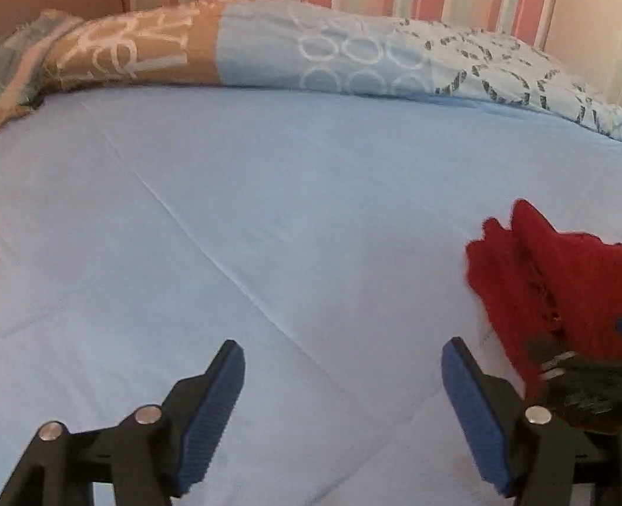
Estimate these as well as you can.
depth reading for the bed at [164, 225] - 37cm
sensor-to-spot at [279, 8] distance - 80cm
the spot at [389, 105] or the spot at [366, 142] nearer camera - The spot at [366, 142]
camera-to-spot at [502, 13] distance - 130cm
